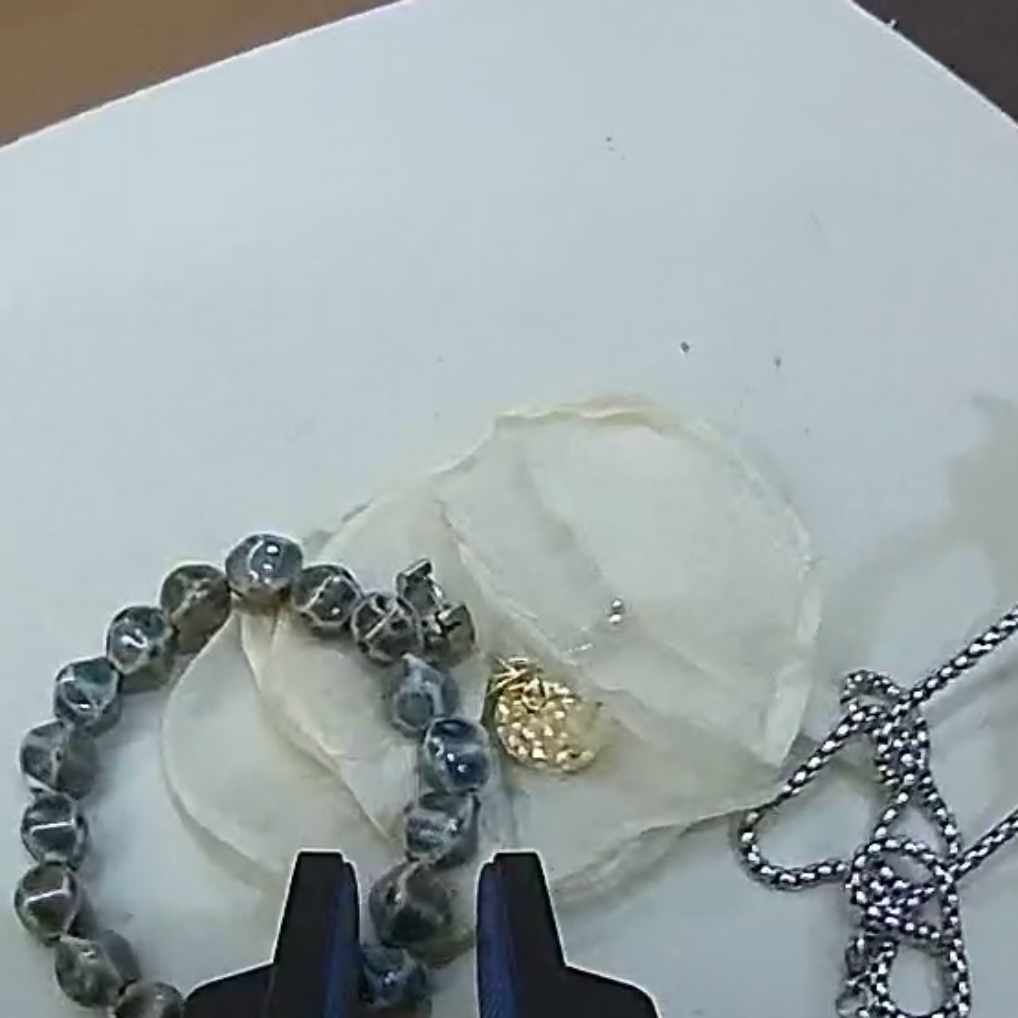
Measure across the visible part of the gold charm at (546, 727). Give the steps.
Actual size ≈ 1.7 cm
Opposite edges: (486, 691), (598, 759)
Size in pixels = √((598 − 486)² + (759 − 691)²) = 131 px
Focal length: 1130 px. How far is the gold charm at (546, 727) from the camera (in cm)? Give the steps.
Distance from the camera = focal length × actual size / size in pixels = 1130 × 1.7 / 131 = 14.7 cm
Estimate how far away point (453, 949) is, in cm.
13.4
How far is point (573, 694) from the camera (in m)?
0.15
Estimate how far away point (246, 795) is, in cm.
14.3
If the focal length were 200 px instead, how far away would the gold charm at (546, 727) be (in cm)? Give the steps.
Distance from the camera = focal length × actual size / size in pixels = 200 × 1.7 / 131 = 2.6 cm
